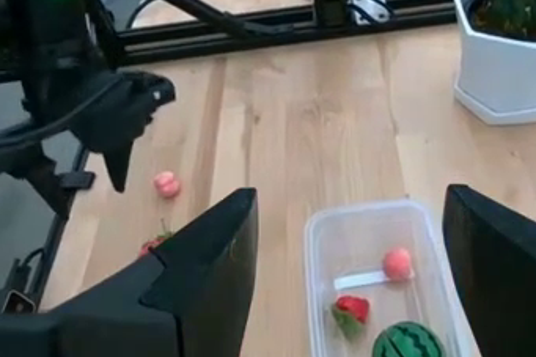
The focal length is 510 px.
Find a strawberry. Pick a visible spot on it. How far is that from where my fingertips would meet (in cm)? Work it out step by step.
Where the fingertips would meet: at (350, 208), depth ≈ 10.9 cm
Strawberry: at (349, 312), depth ≈ 47.3 cm
Ahead = object depth - fingertip depth = 47.3 - 10.9 = 36.4 cm
Right of the fingertips ≈ 3.4 cm
Down from the fingertips ≈ 15.8 cm
Total distance = √(ahead² + right² + down²) = √(36.4² + 3.4² + 15.8²) = 39.8 cm
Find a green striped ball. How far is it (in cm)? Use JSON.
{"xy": [409, 356], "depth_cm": 41.4}
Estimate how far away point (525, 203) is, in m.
0.56
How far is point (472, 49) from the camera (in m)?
0.57
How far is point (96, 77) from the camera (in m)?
0.39
